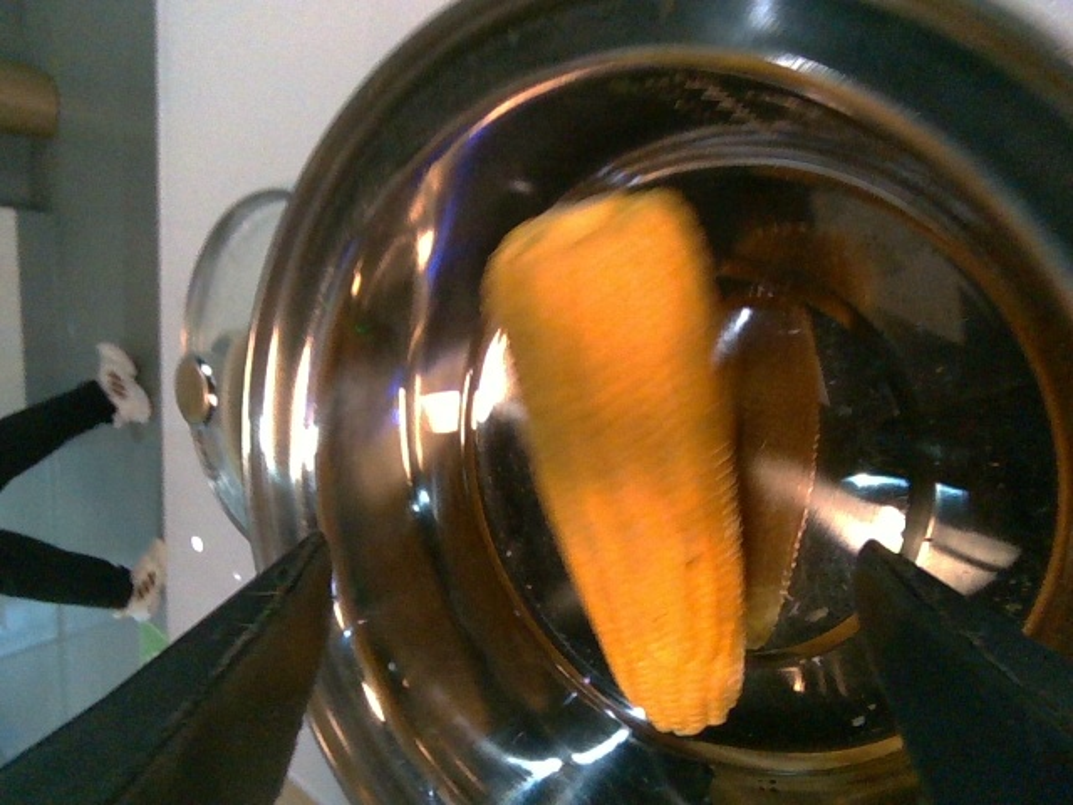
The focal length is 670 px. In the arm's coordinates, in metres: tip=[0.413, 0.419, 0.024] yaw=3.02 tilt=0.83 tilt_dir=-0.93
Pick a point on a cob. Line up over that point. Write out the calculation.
Cob: pixel (631, 502)
Going straight down, the gripper lands at: (805, 502)
Offset right in the picture ≈ -0.023 m
Offset up in the picture ≈ 0.003 m
Picture right, in the arm's axes = (cos(yaw), sin(yaw)) = (cos(3.02), sin(3.02)) = (-0.993, 0.121)
Picture up, in the arm's axes = (-sin(yaw), cos(yaw)) = (-0.121, -0.993)
Move = offset right × picture right + offset up × picture up = -0.023 × (-0.993, 0.121) + 0.003 × (-0.121, -0.993) = (0.022, -0.006) m
Target = tip + move = (0.413, 0.419) + (0.022, -0.006) = (0.435, 0.413) m
Length of the move = √(0.022² + (-0.006)²) = 0.023 m
Already lined up (within 0.02 m)? 0.023 ≥ 0.02, so no
